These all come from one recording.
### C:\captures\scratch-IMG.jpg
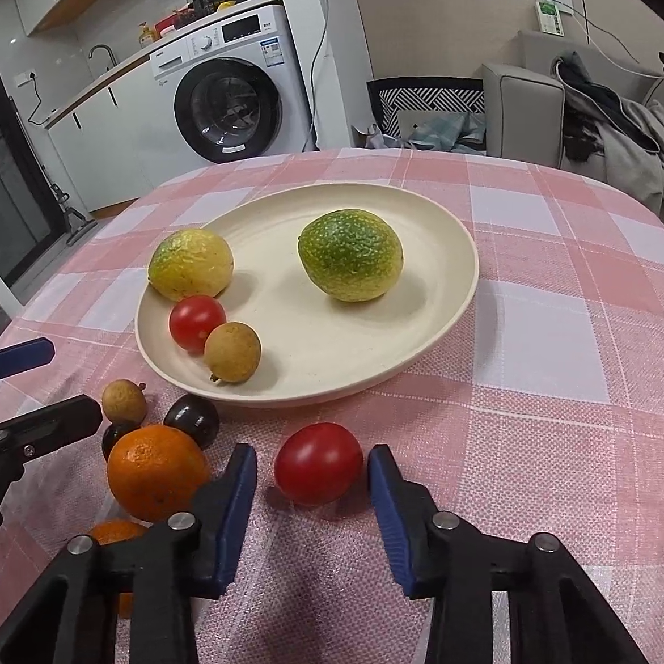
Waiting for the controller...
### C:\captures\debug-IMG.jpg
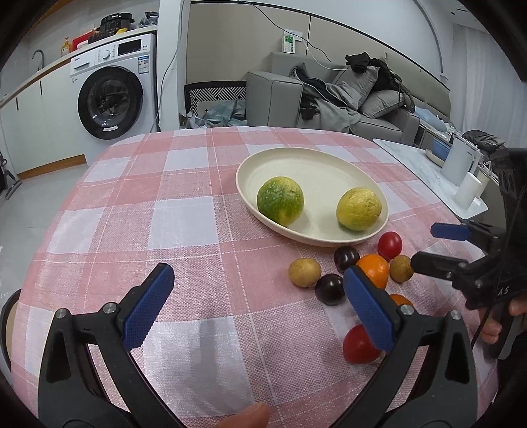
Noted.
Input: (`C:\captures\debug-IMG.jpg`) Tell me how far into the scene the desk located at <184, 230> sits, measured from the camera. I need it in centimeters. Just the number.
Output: 19.7
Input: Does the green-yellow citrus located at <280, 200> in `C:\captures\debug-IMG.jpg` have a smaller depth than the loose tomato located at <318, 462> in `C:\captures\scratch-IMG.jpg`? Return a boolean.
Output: False
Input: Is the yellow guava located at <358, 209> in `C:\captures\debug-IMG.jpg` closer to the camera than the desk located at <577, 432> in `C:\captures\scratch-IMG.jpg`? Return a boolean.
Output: False
